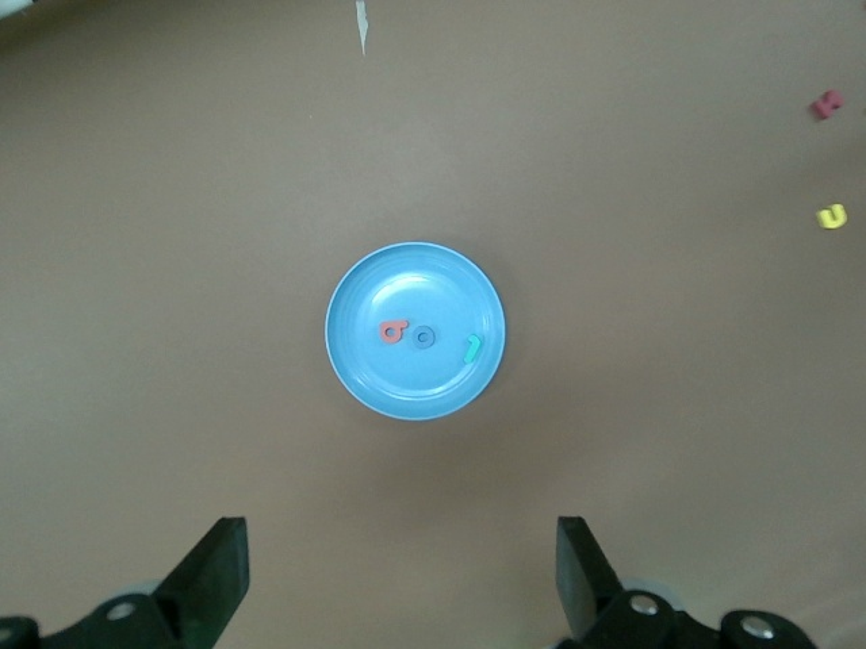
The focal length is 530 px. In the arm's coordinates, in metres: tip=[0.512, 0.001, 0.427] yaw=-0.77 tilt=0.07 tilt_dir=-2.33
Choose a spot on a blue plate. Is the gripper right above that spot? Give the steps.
Blue plate: at (416, 318)
Where the gripper would land: (427, 325)
Offset right in the picture ~ -0.013 m
Offset up in the picture ~ 0.008 m
Picture right, in the arm's axes = (cos(yaw), sin(yaw)) = (cos(-0.77), sin(-0.77)) = (0.718, -0.696)
Picture up, in the arm's axes = (-sin(yaw), cos(yaw)) = (0.696, 0.718)
Move = offset right * picture right + offset up * picture up = -0.013 * (0.718, -0.696) + 0.008 * (0.696, 0.718) = (-0.004, 0.015) m
New position = tip + move = (0.512, 0.001) + (-0.004, 0.015) = (0.508, 0.016) m
Distance to move = sqrt((-0.004)**2 + 0.015**2) = 0.016 m
Lined up (within 0.02 m)? 0.016 < 0.02, so yes
